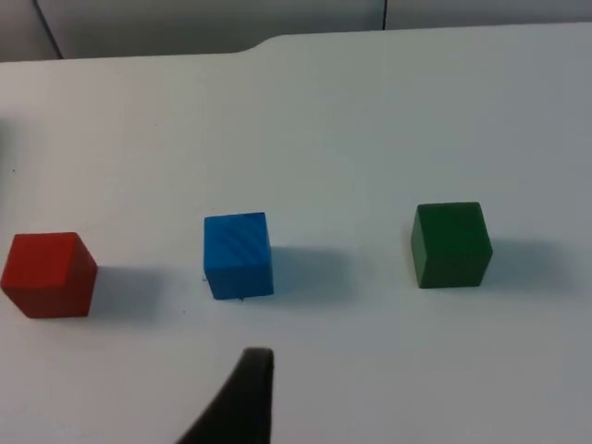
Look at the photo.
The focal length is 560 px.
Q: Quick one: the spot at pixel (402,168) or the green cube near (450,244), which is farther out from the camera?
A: The spot at pixel (402,168) sits farther back.
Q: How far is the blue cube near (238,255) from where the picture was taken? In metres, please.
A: 0.424 metres or so.
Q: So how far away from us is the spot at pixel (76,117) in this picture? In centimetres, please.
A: About 59.9 centimetres from the camera.
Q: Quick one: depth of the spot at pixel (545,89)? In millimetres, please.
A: Maybe 588 millimetres.
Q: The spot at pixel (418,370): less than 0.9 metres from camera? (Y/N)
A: Y
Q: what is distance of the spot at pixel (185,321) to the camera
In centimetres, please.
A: 45.1 centimetres, roughly.
